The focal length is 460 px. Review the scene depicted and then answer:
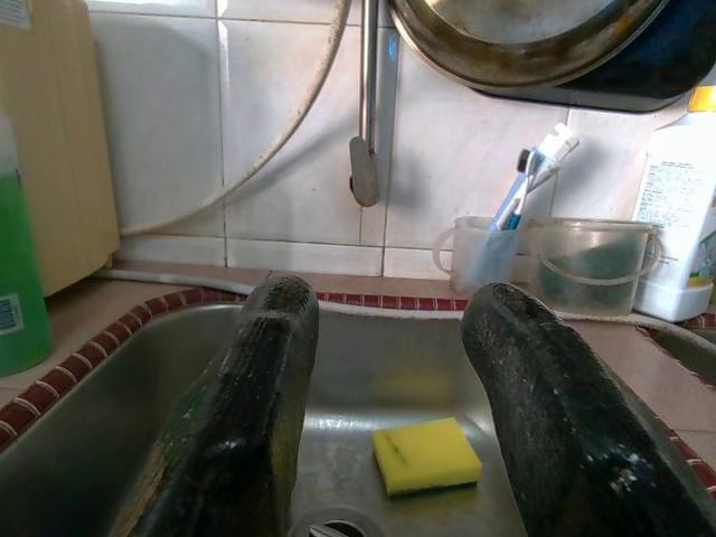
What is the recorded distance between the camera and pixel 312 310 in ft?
0.31

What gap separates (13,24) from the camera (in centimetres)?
34.1

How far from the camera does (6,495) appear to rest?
9.97 inches

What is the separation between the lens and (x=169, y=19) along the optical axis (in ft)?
1.55

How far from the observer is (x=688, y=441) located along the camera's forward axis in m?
0.28

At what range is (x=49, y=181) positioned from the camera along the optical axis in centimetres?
38.0

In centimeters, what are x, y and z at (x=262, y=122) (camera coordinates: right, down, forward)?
(-11.1, -16.2, 49.9)

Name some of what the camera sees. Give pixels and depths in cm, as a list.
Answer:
- yellow sponge (426,455): 44.3 cm

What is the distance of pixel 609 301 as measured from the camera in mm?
430

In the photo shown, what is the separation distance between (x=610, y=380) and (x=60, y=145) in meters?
0.47

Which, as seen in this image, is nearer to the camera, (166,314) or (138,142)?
(166,314)

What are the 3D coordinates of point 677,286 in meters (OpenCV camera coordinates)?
(0.316, 0.020, 0.447)

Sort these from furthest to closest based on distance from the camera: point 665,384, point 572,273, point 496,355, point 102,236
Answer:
point 102,236 → point 572,273 → point 665,384 → point 496,355

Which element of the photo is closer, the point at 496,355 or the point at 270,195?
the point at 496,355

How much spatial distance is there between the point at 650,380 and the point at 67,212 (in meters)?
0.52

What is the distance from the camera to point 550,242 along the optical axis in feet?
1.42

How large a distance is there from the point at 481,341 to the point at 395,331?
37.7cm

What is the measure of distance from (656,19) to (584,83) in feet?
0.25
